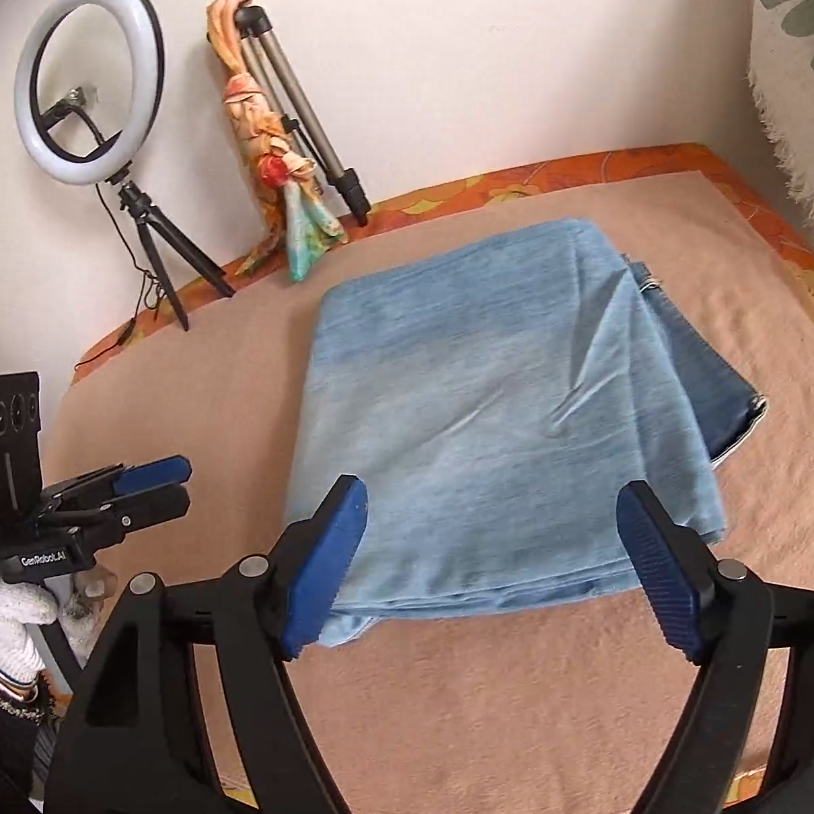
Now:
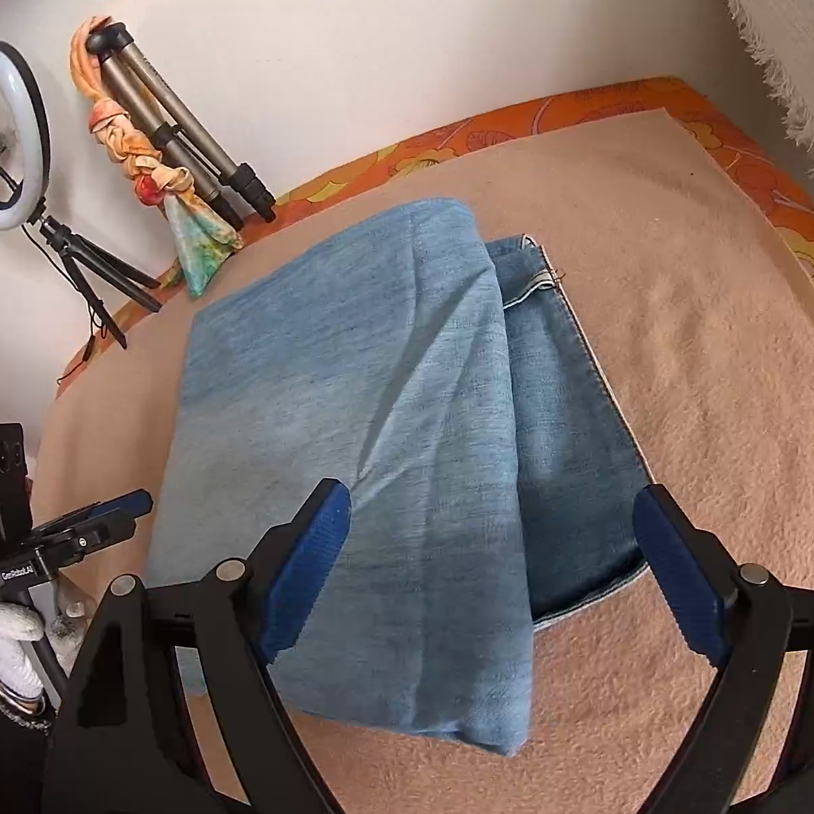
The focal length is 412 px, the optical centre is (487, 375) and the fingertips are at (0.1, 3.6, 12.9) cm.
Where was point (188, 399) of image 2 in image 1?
[327, 360]
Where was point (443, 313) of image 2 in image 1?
[604, 293]
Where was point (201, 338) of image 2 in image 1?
[343, 307]
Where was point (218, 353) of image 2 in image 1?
[368, 319]
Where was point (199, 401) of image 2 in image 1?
[344, 360]
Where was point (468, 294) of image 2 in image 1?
[620, 283]
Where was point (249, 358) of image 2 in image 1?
[408, 324]
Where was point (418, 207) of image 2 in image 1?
[571, 223]
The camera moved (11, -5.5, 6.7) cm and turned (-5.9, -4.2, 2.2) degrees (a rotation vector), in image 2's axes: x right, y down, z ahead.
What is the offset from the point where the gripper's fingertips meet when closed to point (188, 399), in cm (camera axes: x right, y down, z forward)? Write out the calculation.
Match in image 1: (327, 360)
Lens distortion: too large to triangulate
Depth by eye ≈ 23.5 cm
Right of the camera ≈ -21.2 cm
Down from the camera ≈ 1.7 cm
From the fingertips = (right, down, depth) − fingertips = (-21.2, 1.7, 23.5) − (0.1, 3.6, 12.9) = (-21.3, -1.9, 10.6) cm
Between the fingers? no
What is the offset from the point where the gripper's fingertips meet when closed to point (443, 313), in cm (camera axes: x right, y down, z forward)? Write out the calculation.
Match in image 1: (604, 293)
Lens distortion: small
With the camera's turn undone = (604, 293) rotated by (5.9, 4.2, -2.2) degrees = (637, 240)
Disparity in x = 637 − 443 = 194 px
Pixels from centre = 637 − 487 = 150 px
Depth = (focal length × move right − pixels from centre × move ahead) / disparity = (412 × 11 − 150 × 6.7) / 194 = (4532 − 1005) / 194 = 3527 / 194 = 18.2 cm
Right of the camera = (x − centre x) × depth / focal length = (443 − 487) × 18.2 / 412 = -1.9 cm
Down from the camera = (y − centre y) × depth / focal length = (313 − 375) × 18.2 / 412 = -2.7 cm
From the fingertips = (right, down, depth) − fingertips = (-1.9, -2.7, 18.2) − (0.1, 3.6, 12.9) = (-2.0, -6.3, 5.3) cm
Between the fingers? no
